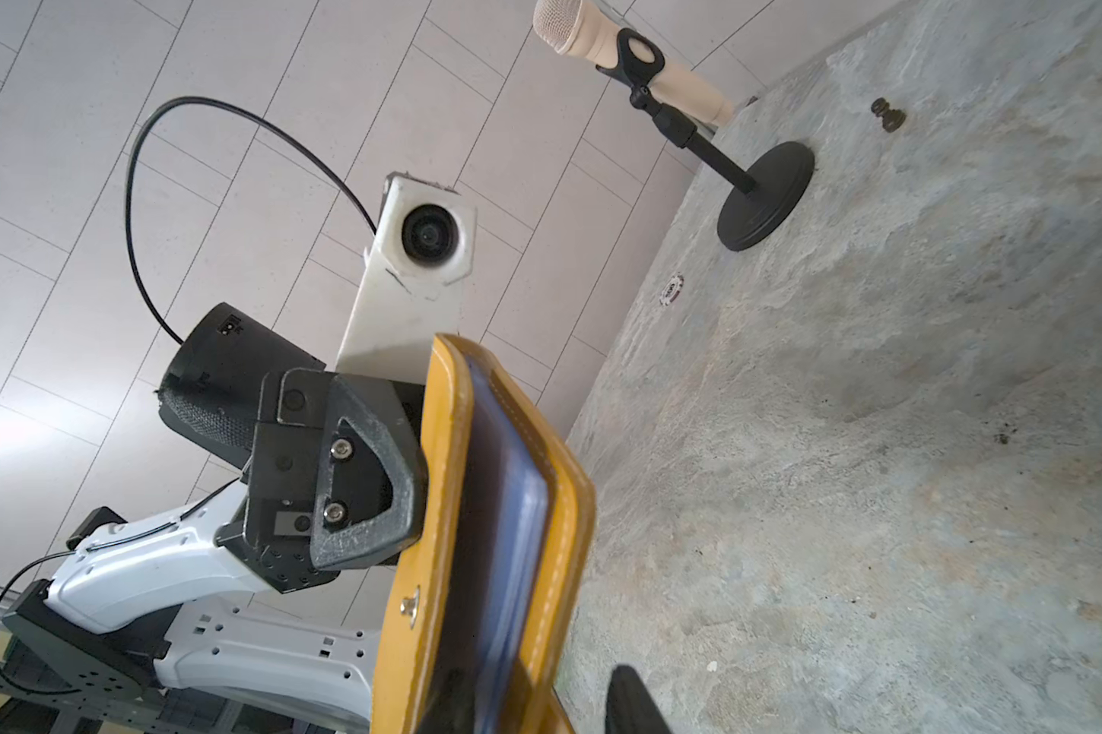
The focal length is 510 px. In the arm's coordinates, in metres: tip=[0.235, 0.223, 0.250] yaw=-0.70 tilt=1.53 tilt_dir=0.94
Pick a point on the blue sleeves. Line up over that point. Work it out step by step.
Blue sleeves: pixel (508, 528)
Spot straight below the gripper: (537, 687)
Error right in the picture ≈ 0.016 m, after correcting for the viewing angle (in raw pixels, the point is left of the landing spot)
Error up in the picture ≈ 0.016 m
Picture right, in the arm's axes = (cos(yaw), sin(yaw)) = (cos(-0.70), sin(-0.70)) = (0.765, -0.644)
Picture up, in the arm's axes = (-sin(yaw), cos(yaw)) = (0.644, 0.765)
Move = error right × picture right + error up × picture up = 0.016 × (0.765, -0.644) + 0.016 × (0.644, 0.765) = (0.023, 0.002) m
New position = tip + move = (0.235, 0.223) + (0.023, 0.002) = (0.258, 0.225) m
Length of the move = √(0.023² + 0.002²) = 0.023 m
Lined up before moving (within 0.02 m)? 0.023 ≥ 0.02, so no
